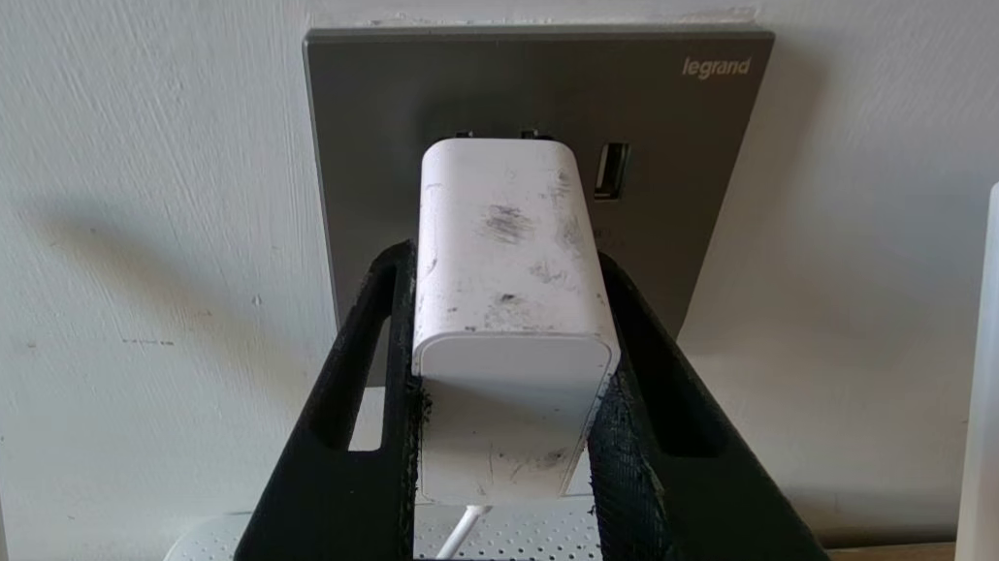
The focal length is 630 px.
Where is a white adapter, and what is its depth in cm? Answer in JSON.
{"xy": [514, 328], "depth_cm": 9.0}
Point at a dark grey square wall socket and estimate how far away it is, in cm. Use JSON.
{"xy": [639, 93], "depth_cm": 11.8}
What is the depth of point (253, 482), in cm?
19.5
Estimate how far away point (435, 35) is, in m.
0.11
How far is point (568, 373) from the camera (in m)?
0.09
